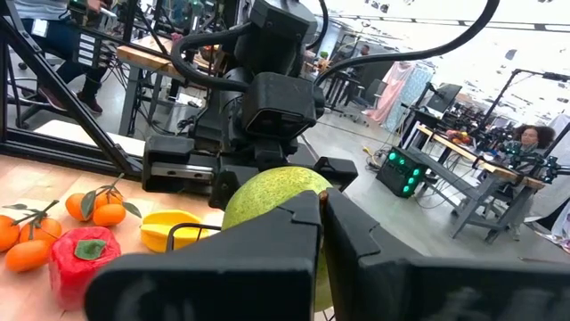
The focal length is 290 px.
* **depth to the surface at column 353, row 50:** 17 ft
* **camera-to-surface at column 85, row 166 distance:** 2 ft
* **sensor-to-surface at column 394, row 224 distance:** 9 ft
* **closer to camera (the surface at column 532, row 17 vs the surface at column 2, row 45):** the surface at column 2, row 45
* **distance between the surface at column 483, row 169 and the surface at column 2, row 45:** 11 ft
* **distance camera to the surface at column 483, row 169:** 9 ft
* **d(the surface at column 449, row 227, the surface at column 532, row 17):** 10 ft
